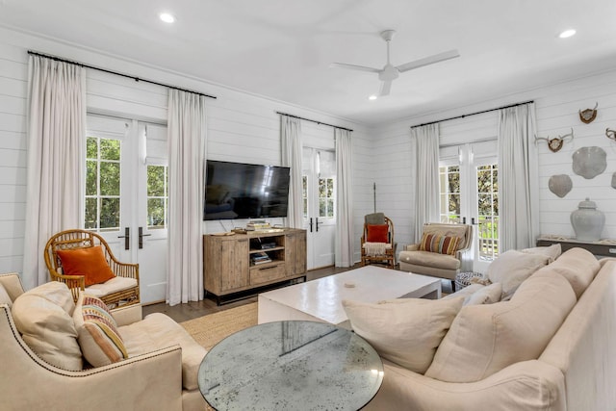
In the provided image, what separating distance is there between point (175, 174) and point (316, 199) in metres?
2.60

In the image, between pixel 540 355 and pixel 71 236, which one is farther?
pixel 71 236

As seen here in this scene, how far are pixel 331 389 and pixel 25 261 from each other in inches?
129

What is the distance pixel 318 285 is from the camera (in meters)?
3.01

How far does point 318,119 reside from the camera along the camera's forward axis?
18.3 ft

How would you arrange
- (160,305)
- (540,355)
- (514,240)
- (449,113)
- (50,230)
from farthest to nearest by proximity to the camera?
(449,113)
(514,240)
(160,305)
(50,230)
(540,355)

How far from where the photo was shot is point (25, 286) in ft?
9.34

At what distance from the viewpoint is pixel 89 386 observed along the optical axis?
1157 millimetres

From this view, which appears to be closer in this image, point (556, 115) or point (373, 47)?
point (373, 47)

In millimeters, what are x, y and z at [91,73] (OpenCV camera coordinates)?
(-2338, -1427, 3307)

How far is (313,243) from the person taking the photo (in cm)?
561

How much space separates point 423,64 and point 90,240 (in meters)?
3.77

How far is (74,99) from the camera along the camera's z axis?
315 cm

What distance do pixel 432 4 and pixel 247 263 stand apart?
3388mm

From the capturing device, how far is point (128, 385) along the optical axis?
1.24m

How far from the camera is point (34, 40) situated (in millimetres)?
3000

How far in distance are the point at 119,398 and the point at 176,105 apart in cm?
341

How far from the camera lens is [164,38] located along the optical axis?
3088 mm

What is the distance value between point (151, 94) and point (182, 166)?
36.4 inches

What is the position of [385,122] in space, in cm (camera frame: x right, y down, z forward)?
(160, -171, 632)

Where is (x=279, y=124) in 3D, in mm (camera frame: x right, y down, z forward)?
(-463, -1318, 4980)

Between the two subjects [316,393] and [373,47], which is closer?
[316,393]

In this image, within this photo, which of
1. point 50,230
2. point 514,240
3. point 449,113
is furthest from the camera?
point 449,113
